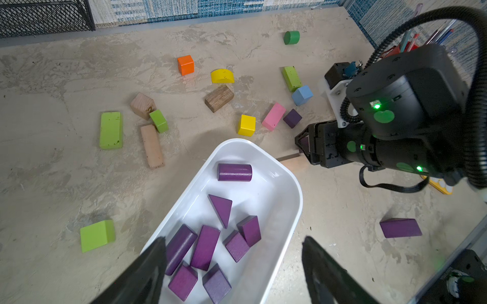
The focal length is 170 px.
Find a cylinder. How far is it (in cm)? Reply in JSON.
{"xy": [232, 172], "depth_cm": 29.2}
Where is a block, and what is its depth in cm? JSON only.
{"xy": [97, 234], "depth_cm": 22.8}
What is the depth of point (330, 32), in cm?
52.9
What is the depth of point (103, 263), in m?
0.242
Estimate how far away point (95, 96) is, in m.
0.316
